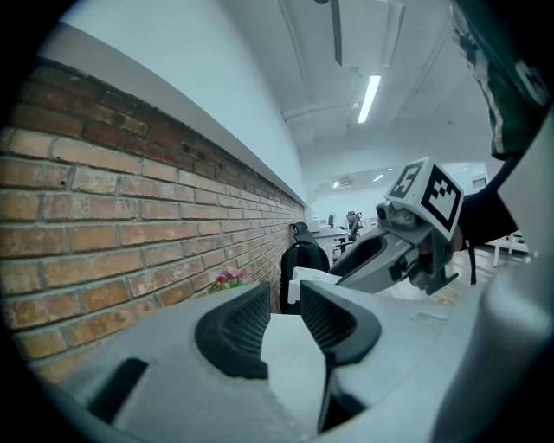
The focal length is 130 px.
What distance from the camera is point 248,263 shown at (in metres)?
0.653

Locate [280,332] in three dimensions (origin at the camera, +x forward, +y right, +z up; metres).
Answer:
(0.304, 0.000, -0.326)

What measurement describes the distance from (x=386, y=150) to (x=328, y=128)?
68.89 inches

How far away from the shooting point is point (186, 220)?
0.363 m

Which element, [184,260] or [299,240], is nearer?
[184,260]

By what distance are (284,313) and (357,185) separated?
589.3 cm

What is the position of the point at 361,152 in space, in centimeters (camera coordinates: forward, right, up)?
(290.9, 212.4, 175.5)

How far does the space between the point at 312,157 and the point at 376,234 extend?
360.7 centimetres

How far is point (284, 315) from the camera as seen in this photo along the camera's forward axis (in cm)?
38.1

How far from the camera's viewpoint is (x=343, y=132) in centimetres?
270.6

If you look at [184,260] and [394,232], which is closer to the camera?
[394,232]

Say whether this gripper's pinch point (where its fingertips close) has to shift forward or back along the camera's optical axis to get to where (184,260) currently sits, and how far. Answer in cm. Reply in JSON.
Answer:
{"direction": "forward", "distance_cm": 22.1}

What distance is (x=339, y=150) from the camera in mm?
3062

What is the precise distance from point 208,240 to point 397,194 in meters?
0.524

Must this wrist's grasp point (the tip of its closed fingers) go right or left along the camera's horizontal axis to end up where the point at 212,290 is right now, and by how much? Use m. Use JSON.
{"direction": "left", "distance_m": 0.206}

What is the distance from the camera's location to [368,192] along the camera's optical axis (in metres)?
5.083

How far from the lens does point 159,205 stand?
282 mm

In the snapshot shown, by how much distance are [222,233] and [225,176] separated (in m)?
0.271

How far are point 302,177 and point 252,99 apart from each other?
2.505 m

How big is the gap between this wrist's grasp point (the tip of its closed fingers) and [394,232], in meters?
0.140

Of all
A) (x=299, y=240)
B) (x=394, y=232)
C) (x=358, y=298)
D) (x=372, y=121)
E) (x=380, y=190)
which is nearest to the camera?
(x=358, y=298)

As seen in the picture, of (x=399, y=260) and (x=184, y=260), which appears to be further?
(x=184, y=260)

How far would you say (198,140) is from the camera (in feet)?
1.396

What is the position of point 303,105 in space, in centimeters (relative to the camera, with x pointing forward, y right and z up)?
(187.5, 40.2, 201.6)

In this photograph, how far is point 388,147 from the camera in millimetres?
2661

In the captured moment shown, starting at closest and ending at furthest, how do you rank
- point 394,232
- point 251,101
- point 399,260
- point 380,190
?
point 399,260
point 394,232
point 251,101
point 380,190

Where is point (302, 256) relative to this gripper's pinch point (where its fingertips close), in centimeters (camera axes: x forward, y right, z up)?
(67.8, 12.7, -18.0)
